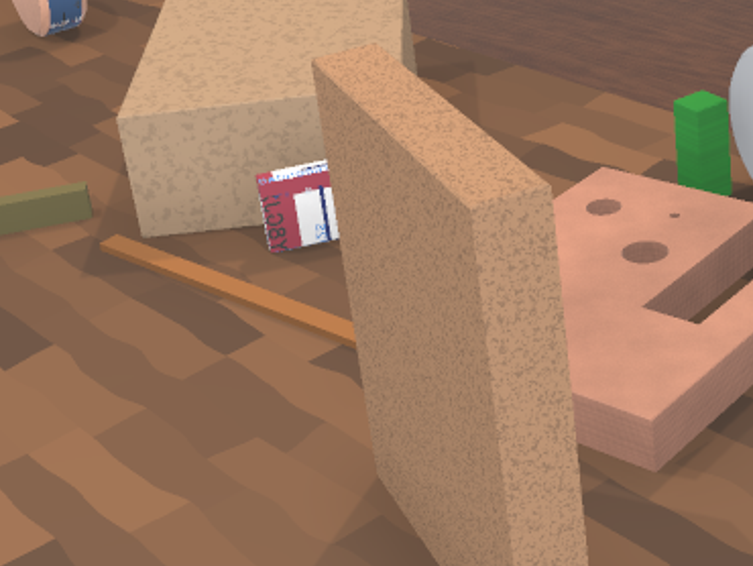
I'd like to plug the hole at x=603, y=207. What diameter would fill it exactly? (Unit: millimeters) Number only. 17
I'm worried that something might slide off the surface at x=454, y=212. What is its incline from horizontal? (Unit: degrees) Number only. 89
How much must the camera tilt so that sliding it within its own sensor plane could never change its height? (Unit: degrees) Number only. 61
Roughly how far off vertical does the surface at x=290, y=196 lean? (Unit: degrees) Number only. 0
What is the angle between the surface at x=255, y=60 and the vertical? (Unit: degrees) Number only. 90
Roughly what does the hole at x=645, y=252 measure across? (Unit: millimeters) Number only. 21
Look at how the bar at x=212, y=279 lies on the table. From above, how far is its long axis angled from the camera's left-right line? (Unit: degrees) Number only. 43
